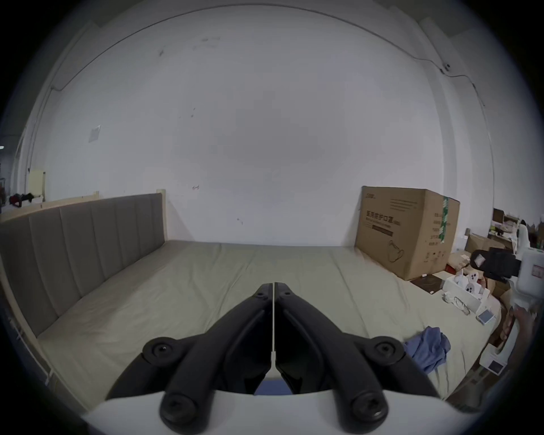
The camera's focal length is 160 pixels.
I'd like the distance from the camera to the surface at [282, 200]. Reply in plain English. The depth is 1114 millimeters.
What's the camera's distance to the surface at [244, 149]? Reply in plain English. 1029 millimeters.
Measure the straight-line distance from the surface at [217, 245] to the surface at [147, 146]. Reply in plain English. Around 975 millimeters.
